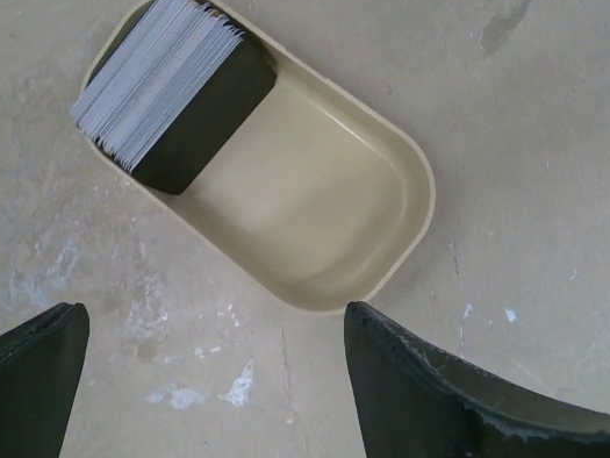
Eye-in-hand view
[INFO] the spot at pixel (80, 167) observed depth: 0.30 m.
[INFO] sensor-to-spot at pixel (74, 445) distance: 0.30 m.
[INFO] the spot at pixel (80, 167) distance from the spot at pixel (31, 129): 0.04 m.
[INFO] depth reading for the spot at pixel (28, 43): 0.30 m.
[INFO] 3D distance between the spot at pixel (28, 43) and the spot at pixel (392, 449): 0.32 m.
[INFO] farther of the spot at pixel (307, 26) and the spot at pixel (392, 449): The spot at pixel (307, 26).
